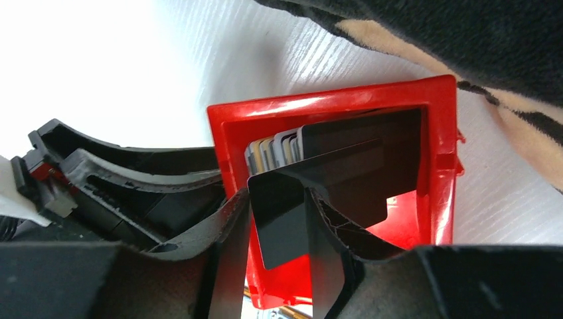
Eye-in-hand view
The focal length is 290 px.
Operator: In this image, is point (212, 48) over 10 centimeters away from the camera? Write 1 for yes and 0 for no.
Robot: 1
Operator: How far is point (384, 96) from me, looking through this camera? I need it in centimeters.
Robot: 12.3 centimeters
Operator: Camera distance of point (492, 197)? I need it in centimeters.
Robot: 18.8 centimeters
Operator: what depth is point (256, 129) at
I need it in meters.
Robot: 0.165 meters
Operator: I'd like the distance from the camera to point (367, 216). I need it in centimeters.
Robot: 16.4 centimeters
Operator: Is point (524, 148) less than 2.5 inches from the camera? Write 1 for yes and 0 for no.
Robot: 0
